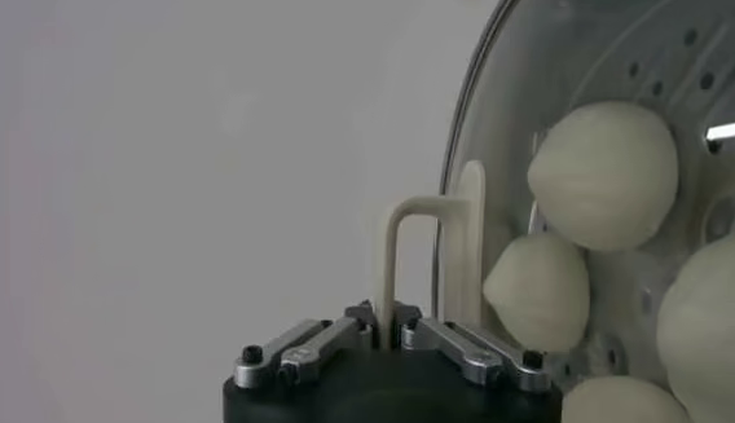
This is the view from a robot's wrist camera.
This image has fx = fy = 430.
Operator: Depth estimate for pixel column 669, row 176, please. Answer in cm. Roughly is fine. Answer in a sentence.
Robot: The z-distance from the camera to pixel column 669, row 176 is 21 centimeters.
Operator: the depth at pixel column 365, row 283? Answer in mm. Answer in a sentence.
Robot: Pixel column 365, row 283 has a depth from the camera of 510 millimeters.
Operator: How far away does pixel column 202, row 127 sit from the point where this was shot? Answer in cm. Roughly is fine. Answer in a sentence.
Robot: From the lens, pixel column 202, row 127 is about 50 centimeters away.
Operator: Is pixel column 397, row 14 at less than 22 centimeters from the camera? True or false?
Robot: False.
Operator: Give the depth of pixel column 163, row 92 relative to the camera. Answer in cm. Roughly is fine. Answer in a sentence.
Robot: From the lens, pixel column 163, row 92 is about 49 centimeters away.
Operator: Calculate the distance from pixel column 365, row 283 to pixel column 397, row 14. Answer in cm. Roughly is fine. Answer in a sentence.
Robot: A straight line from pixel column 365, row 283 to pixel column 397, row 14 would be 33 centimeters long.
